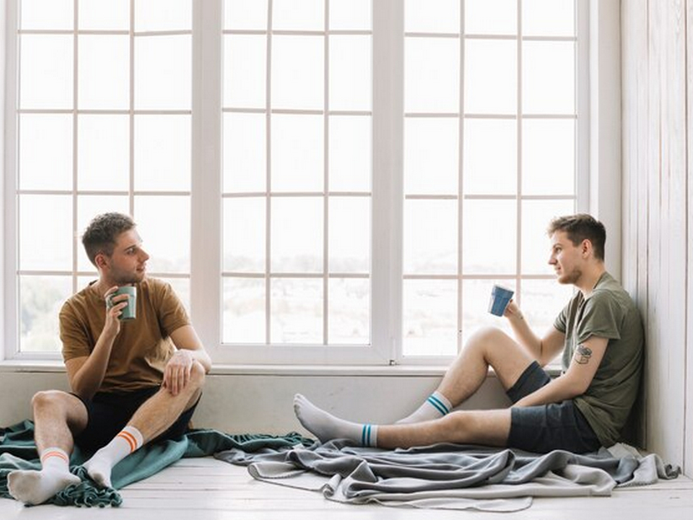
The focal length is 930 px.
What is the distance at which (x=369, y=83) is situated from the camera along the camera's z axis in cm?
422

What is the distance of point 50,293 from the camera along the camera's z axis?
4.27 metres

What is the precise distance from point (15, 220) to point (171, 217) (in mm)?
711

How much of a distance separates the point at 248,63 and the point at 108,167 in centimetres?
79

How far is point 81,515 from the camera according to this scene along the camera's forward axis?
288 centimetres

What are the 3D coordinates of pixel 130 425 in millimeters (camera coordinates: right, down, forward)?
(-790, 605, 3422)

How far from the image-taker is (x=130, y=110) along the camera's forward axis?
166 inches

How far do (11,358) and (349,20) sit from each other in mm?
2163

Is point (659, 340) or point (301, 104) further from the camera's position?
point (301, 104)

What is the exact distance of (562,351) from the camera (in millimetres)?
4092

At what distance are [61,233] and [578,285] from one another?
2.31 meters

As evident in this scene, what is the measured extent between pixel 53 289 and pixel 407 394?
168cm

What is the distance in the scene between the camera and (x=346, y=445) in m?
3.70

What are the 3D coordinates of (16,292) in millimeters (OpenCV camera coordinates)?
(-1498, 149, 4235)

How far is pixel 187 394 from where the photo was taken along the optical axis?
3.57 metres

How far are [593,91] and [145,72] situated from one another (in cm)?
202

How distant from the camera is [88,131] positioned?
4.25 m

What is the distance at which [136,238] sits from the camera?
12.5 ft

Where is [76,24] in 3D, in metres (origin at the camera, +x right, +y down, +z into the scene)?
(-1.23, -1.07, 4.24)

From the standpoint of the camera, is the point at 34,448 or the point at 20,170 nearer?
the point at 34,448
